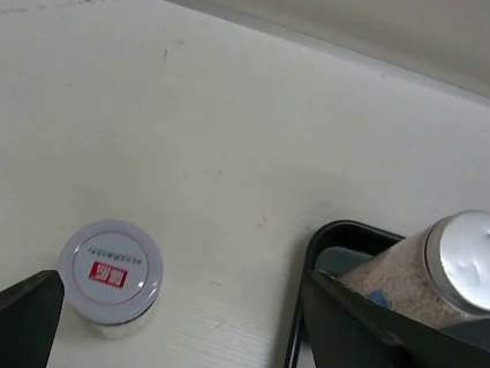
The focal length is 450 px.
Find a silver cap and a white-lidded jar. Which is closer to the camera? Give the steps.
Silver cap: pixel (477, 260), depth ≈ 23.7 cm
White-lidded jar: pixel (112, 270), depth ≈ 26.3 cm
Comparison: 23.7 < 26.3
Closer to the camera: silver cap
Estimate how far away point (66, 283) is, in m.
0.257
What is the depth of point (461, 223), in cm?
24.3
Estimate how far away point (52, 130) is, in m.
0.392
